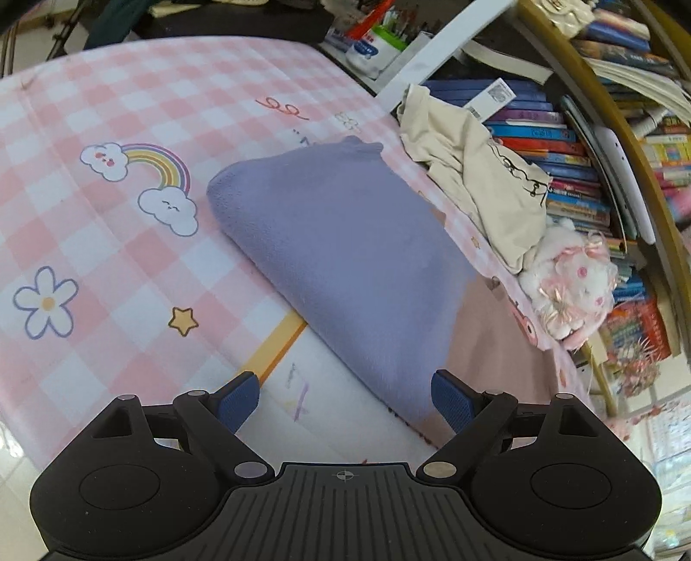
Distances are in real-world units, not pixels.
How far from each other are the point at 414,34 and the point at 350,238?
2.076ft

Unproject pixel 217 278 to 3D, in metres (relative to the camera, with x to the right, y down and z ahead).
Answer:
(-0.074, -0.011, 0.175)

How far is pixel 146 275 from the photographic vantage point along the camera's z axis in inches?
5.80

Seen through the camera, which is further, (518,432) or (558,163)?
(558,163)

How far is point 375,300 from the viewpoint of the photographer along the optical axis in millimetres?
208

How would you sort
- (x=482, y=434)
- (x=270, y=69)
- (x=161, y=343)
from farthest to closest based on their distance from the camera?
(x=270, y=69), (x=161, y=343), (x=482, y=434)

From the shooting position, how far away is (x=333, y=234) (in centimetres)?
20.7

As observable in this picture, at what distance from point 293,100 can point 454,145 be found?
0.261m

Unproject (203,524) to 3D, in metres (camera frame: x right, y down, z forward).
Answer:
(-0.025, 0.040, 0.042)

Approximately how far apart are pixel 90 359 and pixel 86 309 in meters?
0.025

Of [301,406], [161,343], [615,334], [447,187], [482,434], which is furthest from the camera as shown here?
[615,334]

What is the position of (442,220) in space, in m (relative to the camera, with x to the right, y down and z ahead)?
(0.109, -0.088, 0.348)

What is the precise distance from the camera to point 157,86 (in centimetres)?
20.2

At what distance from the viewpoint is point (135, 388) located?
0.122 meters

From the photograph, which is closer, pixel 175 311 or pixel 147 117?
pixel 175 311

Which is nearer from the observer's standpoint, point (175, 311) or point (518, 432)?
point (518, 432)

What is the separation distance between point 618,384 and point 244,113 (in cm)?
95.4

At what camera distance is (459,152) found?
44.7cm

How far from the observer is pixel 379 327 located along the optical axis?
202mm

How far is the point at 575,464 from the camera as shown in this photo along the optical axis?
0.052 meters

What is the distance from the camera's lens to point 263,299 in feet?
0.618

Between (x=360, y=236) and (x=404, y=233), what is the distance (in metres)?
0.056

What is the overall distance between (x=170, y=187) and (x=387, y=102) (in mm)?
433
